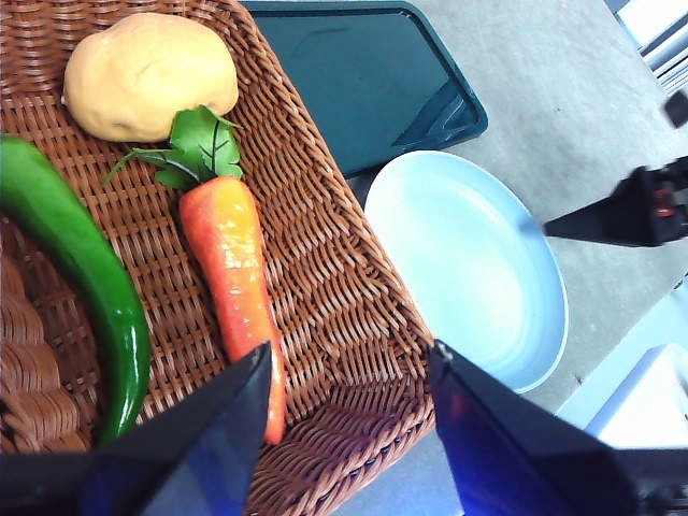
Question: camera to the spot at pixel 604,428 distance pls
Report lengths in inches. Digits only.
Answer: 16.5

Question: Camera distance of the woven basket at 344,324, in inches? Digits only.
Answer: 11.5

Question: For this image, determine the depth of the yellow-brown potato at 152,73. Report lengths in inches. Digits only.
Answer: 9.8

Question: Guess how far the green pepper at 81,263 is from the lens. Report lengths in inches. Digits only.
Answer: 8.8

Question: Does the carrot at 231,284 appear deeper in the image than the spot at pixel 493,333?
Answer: no

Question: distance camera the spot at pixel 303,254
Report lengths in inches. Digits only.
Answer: 11.8

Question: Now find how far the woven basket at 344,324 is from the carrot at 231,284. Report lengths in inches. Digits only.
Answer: 2.9

